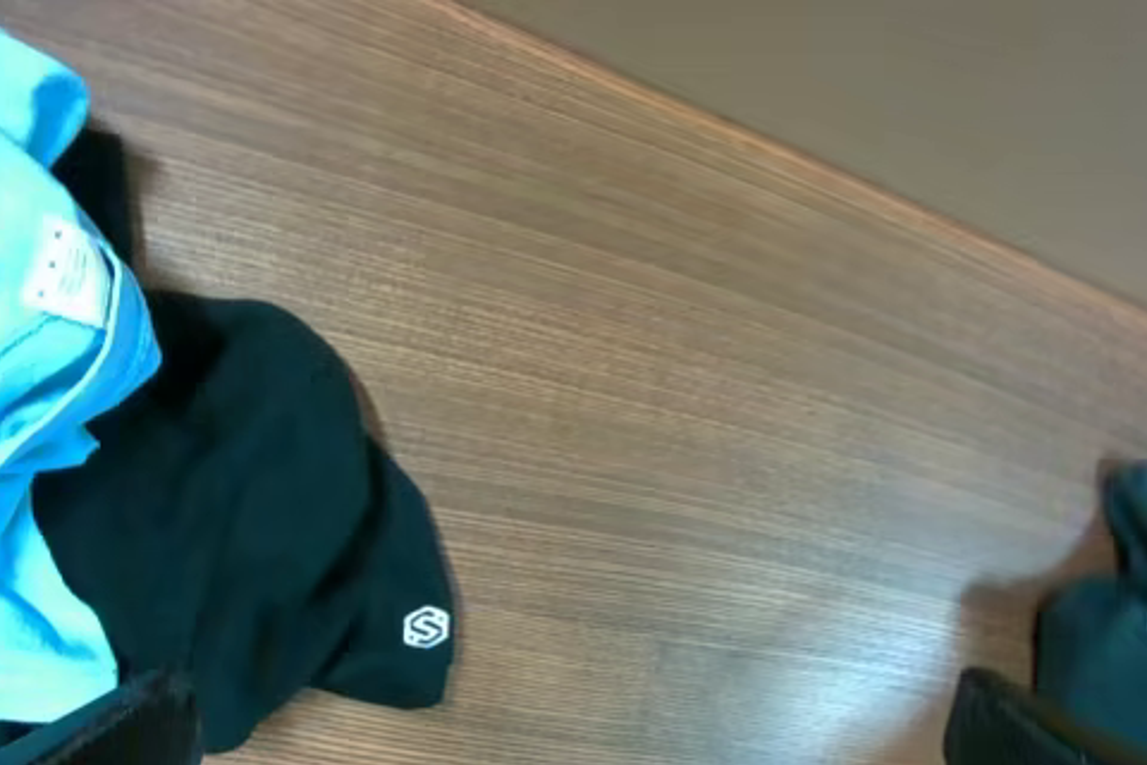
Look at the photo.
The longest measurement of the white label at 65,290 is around 27mm.
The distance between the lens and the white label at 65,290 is 226mm.
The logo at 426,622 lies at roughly 314mm from the camera.
